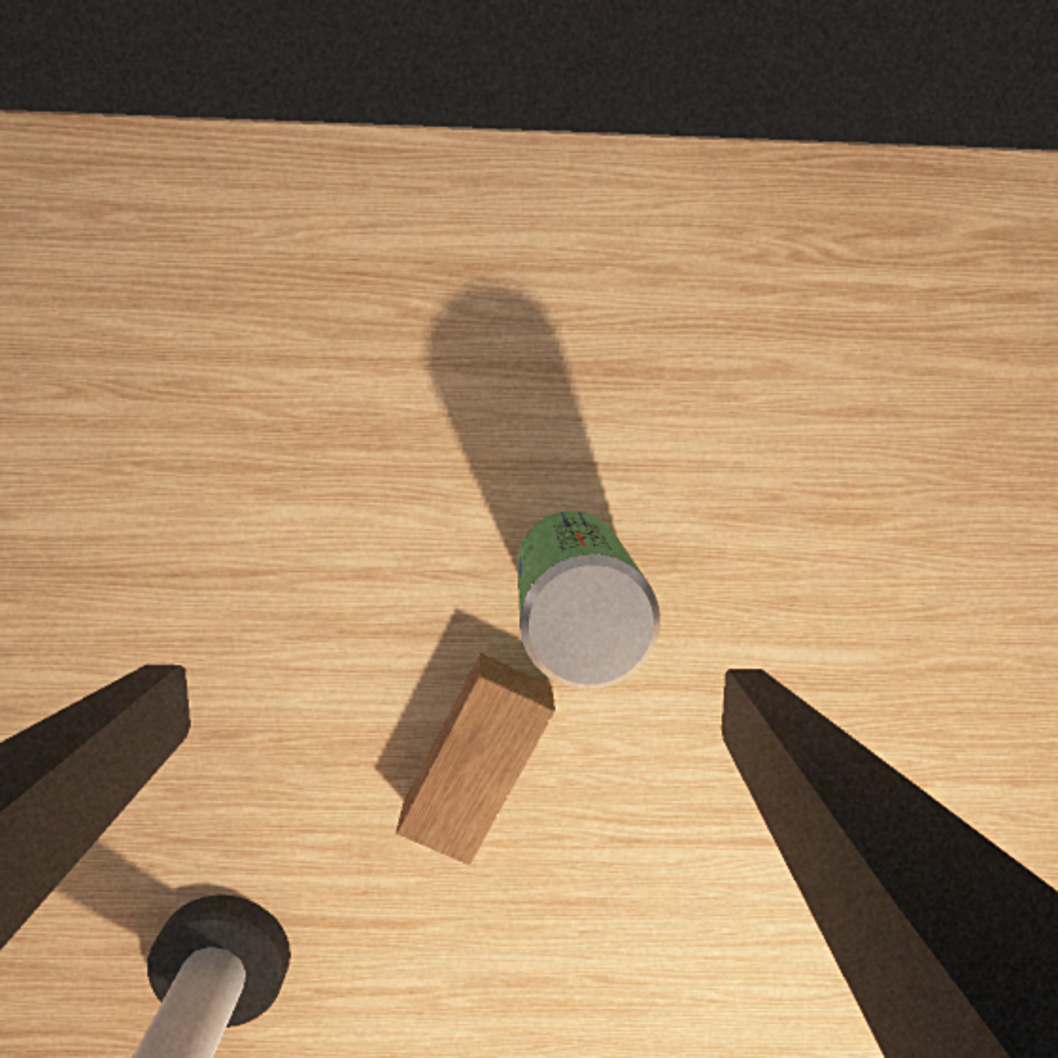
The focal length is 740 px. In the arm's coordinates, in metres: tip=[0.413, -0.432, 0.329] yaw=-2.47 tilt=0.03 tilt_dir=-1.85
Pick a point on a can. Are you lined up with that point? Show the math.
Can: pixel (584, 603)
Where the gripper would land: (493, 471)
Gap right in the picture ~ 0.045 m
Gap up in the picture ~ -0.046 m
Picture right, in the arm's axes = (cos(yaw), sin(yaw)) = (cos(-2.47), sin(-2.47)) = (-0.783, -0.622)
Picture up, in the arm's axes = (-sin(yaw), cos(yaw)) = (0.622, -0.783)
Move = gap right * picture right + gap up * picture up = 0.045 * (-0.783, -0.622) + (-0.046) * (0.622, -0.783) = (-0.064, 0.008) m
Goal = tip + move = (0.413, -0.432) + (-0.064, 0.008) = (0.349, -0.424) m
Length of the move = sqrt((-0.064)**2 + 0.008**2) = 0.064 m
Lined up (within 0.02 m)? 0.064 >= 0.02, so no
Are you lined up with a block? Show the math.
Block: pixel (477, 760)
Where the gripper would land: (493, 471)
Gap right in the picture ~ -0.008 m
Gap up in the picture ~ -0.171 m
Picture right, in the arm's axes = (cos(yaw), sin(yaw)) = (cos(-2.47), sin(-2.47)) = (-0.783, -0.622)
Picture up, in the arm's axes = (-sin(yaw), cos(yaw)) = (0.622, -0.783)
Move = gap right * picture right + gap up * picture up = -0.008 * (-0.783, -0.622) + (-0.171) * (0.622, -0.783) = (-0.100, 0.139) m
Goal = tip + move = (0.413, -0.432) + (-0.100, 0.139) = (0.313, -0.293) m
Length of the move = sqrt((-0.100)**2 + 0.139**2) = 0.171 m
Lined up (within 0.02 m)? 0.171 >= 0.02, so no
